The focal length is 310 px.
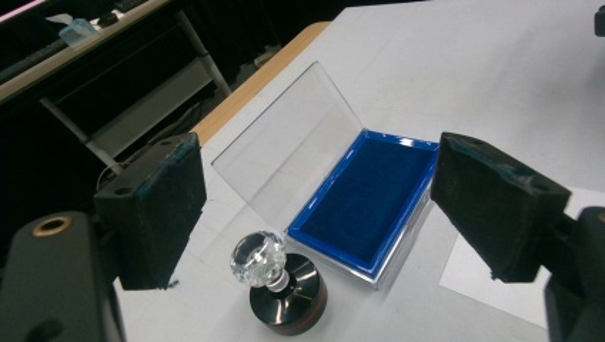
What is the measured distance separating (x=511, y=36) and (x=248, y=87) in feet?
1.269

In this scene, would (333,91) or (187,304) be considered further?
(333,91)

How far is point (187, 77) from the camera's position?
1769mm

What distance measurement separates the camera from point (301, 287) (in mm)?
208

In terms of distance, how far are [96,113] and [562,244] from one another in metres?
1.775

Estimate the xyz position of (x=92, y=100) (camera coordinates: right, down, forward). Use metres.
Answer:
(-0.988, -0.332, 1.445)

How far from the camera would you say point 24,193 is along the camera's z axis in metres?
1.372

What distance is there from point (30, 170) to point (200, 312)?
5.186 ft

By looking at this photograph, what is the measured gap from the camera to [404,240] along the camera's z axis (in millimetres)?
226

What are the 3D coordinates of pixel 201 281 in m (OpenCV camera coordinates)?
(-0.087, 0.097, 0.270)

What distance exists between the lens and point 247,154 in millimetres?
243

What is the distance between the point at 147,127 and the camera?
5.519 feet

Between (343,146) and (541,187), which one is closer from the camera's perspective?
(541,187)

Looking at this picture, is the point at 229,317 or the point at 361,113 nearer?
the point at 229,317

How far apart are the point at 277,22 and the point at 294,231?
6.055 feet

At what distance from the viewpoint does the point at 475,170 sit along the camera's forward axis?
84mm

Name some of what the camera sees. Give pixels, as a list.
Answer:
- stamp (280, 281)

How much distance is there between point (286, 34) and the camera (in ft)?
5.908
